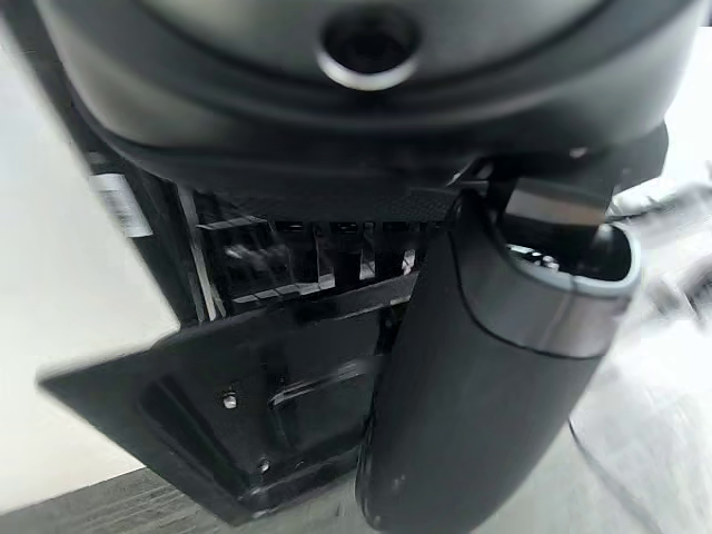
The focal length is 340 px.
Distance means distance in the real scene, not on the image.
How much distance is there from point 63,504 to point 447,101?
86.4 cm

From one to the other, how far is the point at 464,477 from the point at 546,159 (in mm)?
71

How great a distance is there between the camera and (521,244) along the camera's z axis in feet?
0.21

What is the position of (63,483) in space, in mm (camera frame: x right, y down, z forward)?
(-542, 356, 583)

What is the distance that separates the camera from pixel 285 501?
8.43 inches

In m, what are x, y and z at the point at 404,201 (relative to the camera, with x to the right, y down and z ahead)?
(0.007, -0.018, 0.077)

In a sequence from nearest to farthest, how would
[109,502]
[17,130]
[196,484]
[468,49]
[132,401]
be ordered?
[468,49] < [132,401] < [196,484] < [17,130] < [109,502]

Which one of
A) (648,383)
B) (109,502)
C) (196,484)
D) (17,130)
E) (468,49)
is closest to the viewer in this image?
(468,49)

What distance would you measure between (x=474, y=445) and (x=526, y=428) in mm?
12

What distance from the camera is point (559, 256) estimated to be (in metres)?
0.06

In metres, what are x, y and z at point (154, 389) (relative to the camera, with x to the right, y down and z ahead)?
(-0.085, 0.042, 0.132)

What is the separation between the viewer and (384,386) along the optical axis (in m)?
0.09

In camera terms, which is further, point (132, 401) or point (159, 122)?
point (132, 401)

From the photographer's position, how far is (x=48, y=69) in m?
0.21

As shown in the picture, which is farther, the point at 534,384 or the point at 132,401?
the point at 132,401

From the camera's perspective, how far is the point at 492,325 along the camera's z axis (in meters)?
0.06

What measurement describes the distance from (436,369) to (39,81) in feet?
1.01

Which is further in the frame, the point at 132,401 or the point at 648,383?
the point at 648,383

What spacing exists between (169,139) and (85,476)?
0.82 meters

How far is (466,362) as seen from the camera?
6.7 centimetres

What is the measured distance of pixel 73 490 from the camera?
596mm

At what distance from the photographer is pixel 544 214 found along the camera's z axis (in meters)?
0.06
